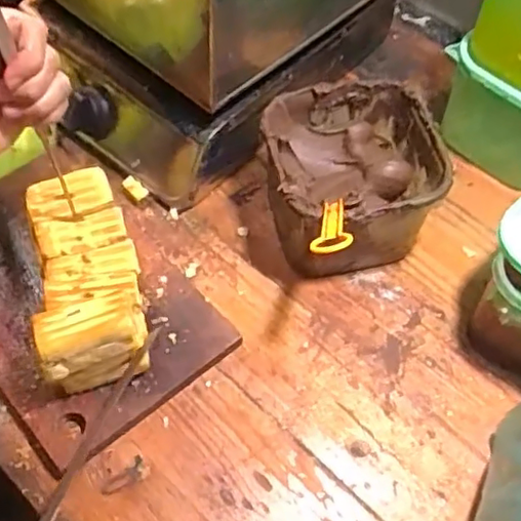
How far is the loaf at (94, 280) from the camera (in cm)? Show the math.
Endpoints: (69, 172), (97, 388)
Real size ≈ 18.4 cm
Apparent size = √((97 - 69)² + (388 - 172)²) = 218 px
Focal length ≈ 620 px
Distance = focal length · real size / apparent size = 620 · 18.4 / 218 = 52.3 cm
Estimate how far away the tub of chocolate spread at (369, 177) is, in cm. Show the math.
Endpoints: (347, 77), (346, 273)
Real size ≈ 18.3 cm
Apparent size = √((347 - 346)² + (273 - 77)²) = 196 px
Distance = focal length · real size / apparent size = 620 · 18.3 / 196 = 57.9 cm
